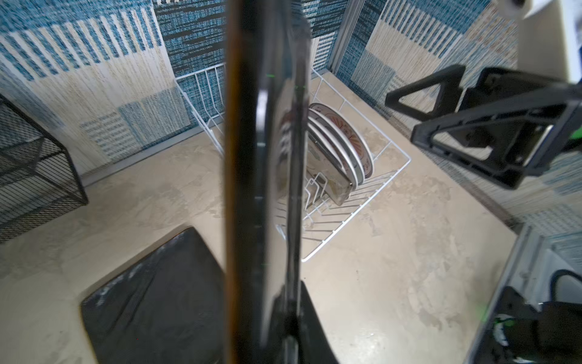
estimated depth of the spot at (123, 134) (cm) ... 44.8
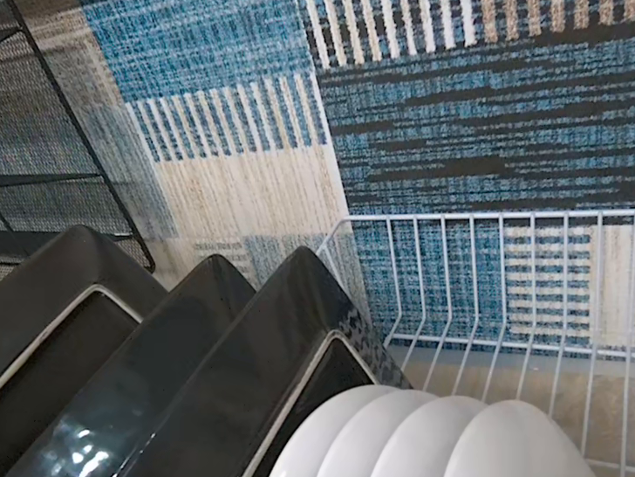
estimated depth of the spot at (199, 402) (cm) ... 24.9
